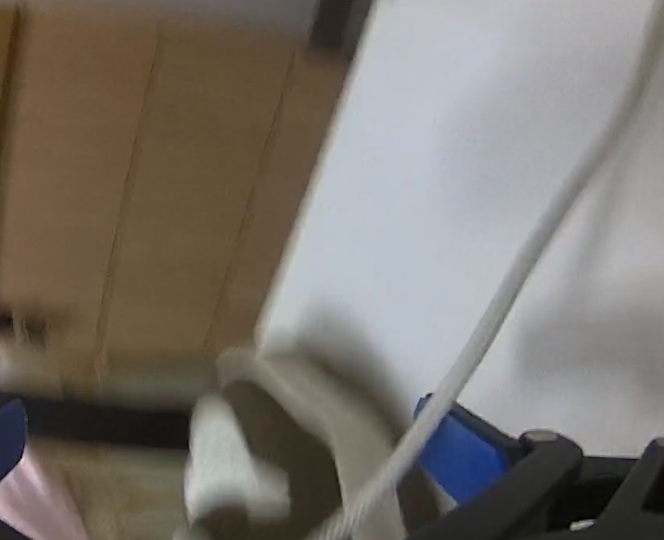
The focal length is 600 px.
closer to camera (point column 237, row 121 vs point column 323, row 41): point column 237, row 121
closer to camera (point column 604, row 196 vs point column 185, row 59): point column 604, row 196
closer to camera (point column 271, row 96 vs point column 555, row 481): point column 555, row 481
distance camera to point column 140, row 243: 645 mm
